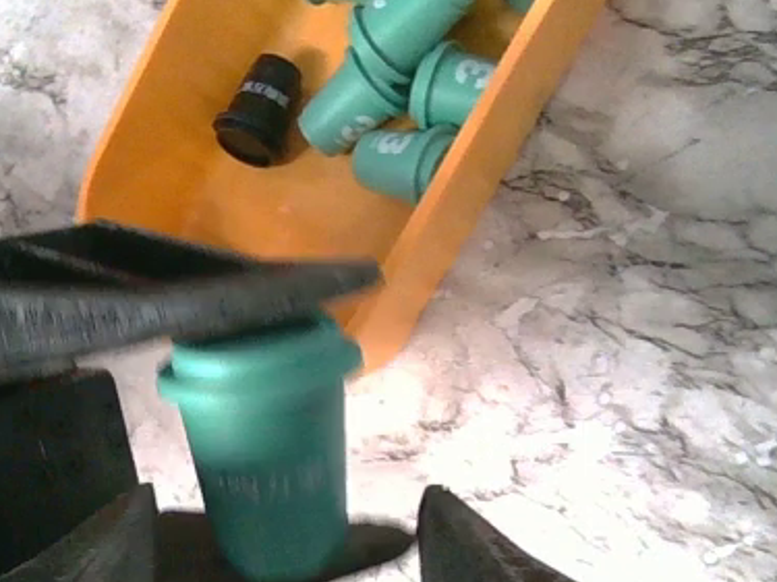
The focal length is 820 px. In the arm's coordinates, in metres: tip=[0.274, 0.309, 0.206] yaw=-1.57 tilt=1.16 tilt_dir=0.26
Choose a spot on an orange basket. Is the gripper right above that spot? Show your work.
Orange basket: at (162, 177)
Spot straight below the gripper: (268, 513)
Offset right in the image ≈ -0.156 m
Offset up in the image ≈ 0.178 m
Image right, in the arm's axes = (cos(yaw), sin(yaw)) = (cos(-1.57), sin(-1.57)) = (0.001, -1.000)
Image up, in the arm's axes = (-sin(yaw), cos(yaw)) = (1.000, 0.001)
Move = offset right · image right + offset up · image up = -0.156 · (0.001, -1.000) + 0.178 · (1.000, 0.001) = (0.178, 0.156) m
New position = tip + move = (0.274, 0.309) + (0.178, 0.156) = (0.452, 0.465) m
Distance to move = √(0.178² + 0.156²) = 0.237 m
Lined up (within 0.02 m)? 0.237 ≥ 0.02, so no
